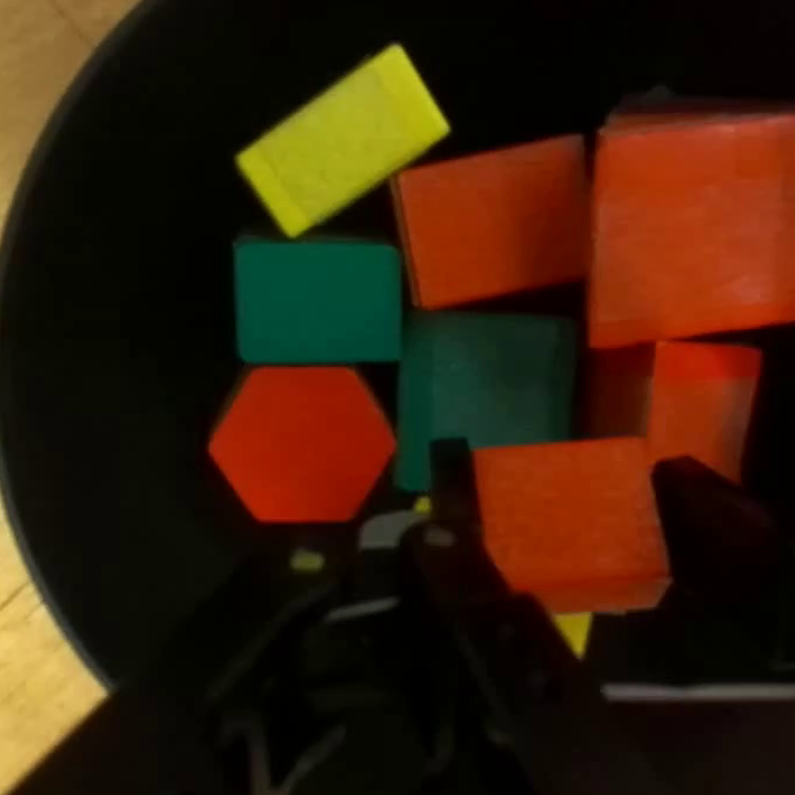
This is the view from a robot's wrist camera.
[request] The yellow block near (346,139) — how wide is it in reality? Reply in plain English.
[reply] Best guess: 1.9 cm.
[request] Quick check: how far is the larger red cube near (709,224) from the red hexagonal block near (302,446)? Reply in plain English.
[reply] Best guess: 9.0 cm.
[request] Distance from camera: which is greater, the green cube near (490,378) or the larger red cube near (709,224)? Reply in plain English.
[reply] The green cube lies farther out.
